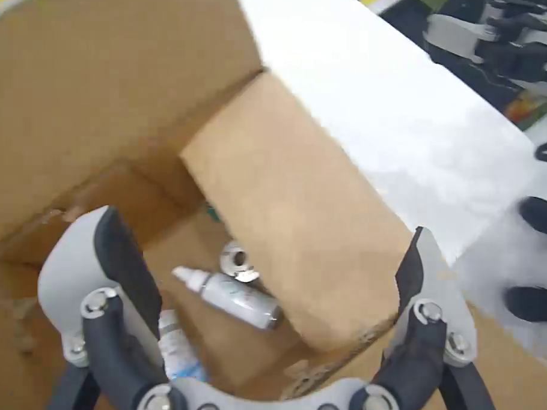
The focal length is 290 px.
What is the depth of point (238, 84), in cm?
27.8
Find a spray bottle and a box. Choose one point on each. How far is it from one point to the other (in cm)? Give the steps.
Spray bottle: at (228, 296), depth ≈ 33.2 cm
Box: at (67, 77), depth ≈ 21.1 cm
Gap across the image ≈ 22.7 cm
Depth gap = 33.2 − 21.1 = 12.1 cm
Distance = √(gap across the image² + depth gap²) = √(22.7² + 12.1²) = 25.7 cm
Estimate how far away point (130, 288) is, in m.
0.09
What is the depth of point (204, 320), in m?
0.35
